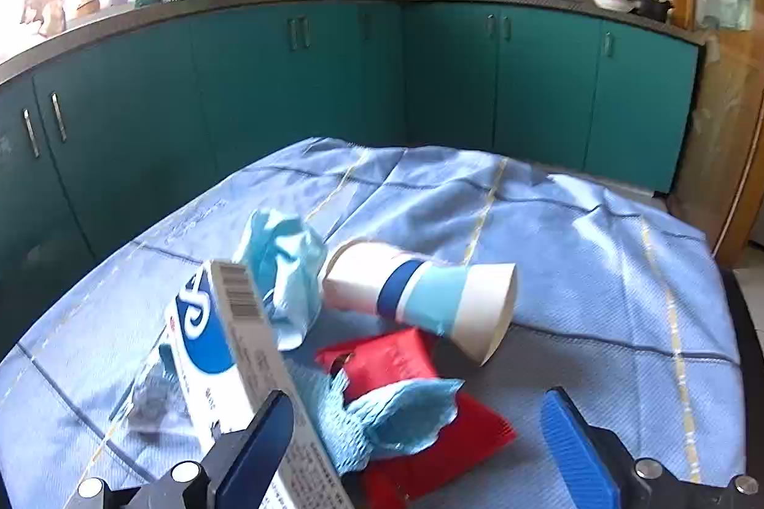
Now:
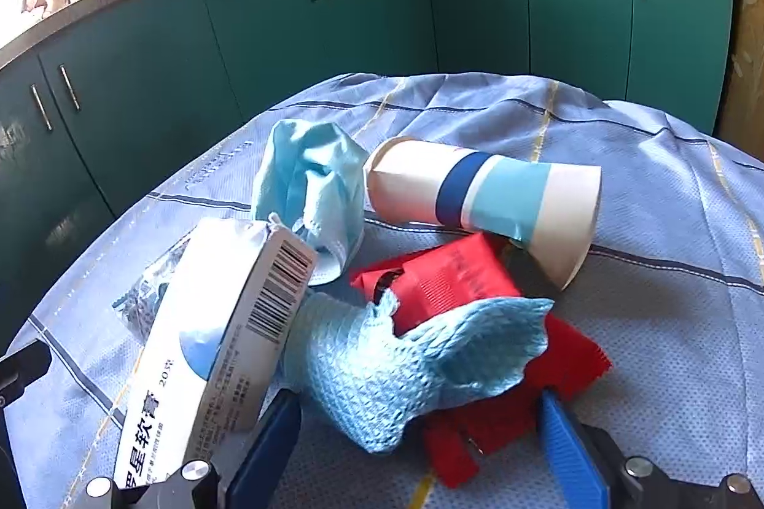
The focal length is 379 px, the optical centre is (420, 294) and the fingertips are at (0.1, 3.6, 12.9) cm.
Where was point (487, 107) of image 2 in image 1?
[439, 185]
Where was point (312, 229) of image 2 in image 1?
[281, 307]
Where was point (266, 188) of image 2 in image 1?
[243, 262]
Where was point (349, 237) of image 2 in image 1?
[309, 313]
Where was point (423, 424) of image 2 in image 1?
[362, 473]
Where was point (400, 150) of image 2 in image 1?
[350, 254]
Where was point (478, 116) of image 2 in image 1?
[429, 196]
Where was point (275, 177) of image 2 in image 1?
[251, 254]
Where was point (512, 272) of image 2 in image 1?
[434, 359]
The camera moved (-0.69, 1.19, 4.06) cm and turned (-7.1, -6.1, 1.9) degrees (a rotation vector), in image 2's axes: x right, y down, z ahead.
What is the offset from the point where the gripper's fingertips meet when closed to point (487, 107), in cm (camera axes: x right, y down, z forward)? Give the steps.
Match in image 1: (439, 185)
Lens distortion: too large to triangulate
Depth ≈ 28.4 cm
Right of the camera ≈ 5.6 cm
Down from the camera ≈ -15.6 cm
From the fingertips = (right, down, depth) - fingertips = (5.6, -15.6, 28.4) - (0.1, 3.6, 12.9) = (5.5, -19.2, 15.5) cm
Is that point where the fingertips would close? no
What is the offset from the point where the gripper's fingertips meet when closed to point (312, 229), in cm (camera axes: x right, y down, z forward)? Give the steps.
Match in image 1: (281, 307)
Lens distortion: too large to triangulate
Depth ≈ 14.5 cm
Right of the camera ≈ -4.3 cm
Down from the camera ≈ -2.6 cm
From the fingertips = (right, down, depth) - fingertips = (-4.3, -2.6, 14.5) - (0.1, 3.6, 12.9) = (-4.4, -6.2, 1.6) cm
Is that point where the fingertips would close? no
